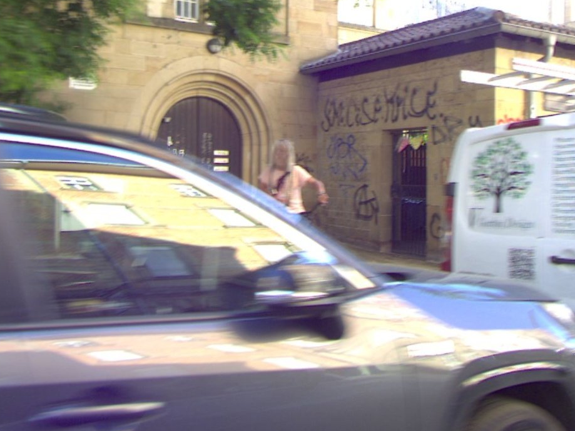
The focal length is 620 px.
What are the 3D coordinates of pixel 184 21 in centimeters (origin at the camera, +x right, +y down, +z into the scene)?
(-188, -337, 1081)

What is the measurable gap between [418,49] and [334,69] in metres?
2.27

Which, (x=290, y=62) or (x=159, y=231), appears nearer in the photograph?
(x=159, y=231)

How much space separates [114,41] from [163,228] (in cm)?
818

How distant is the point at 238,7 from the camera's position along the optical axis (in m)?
6.26

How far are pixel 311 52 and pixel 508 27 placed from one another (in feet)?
13.4

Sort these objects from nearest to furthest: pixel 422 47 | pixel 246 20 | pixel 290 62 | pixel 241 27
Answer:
1. pixel 246 20
2. pixel 241 27
3. pixel 422 47
4. pixel 290 62

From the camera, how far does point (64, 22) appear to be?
5.24 metres

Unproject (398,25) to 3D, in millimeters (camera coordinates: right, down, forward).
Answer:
(2039, -3382, 11225)

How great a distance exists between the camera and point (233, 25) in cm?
682

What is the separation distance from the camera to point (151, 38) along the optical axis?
10.5 metres

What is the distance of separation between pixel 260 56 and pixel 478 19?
4.64 meters

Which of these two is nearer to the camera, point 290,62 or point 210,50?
point 210,50

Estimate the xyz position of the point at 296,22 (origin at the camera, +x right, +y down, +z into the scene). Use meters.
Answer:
(0.16, -3.71, 12.10)

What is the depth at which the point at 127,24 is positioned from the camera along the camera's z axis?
1021cm

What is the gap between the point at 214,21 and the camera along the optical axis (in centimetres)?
694

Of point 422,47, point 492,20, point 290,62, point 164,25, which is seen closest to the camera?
point 492,20

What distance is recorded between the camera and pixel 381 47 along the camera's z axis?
34.3 feet

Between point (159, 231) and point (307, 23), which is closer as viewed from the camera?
point (159, 231)

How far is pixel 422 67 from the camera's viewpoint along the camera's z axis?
9871mm

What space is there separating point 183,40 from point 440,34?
14.7ft

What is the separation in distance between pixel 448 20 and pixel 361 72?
8.10 feet

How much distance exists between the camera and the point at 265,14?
6269 mm
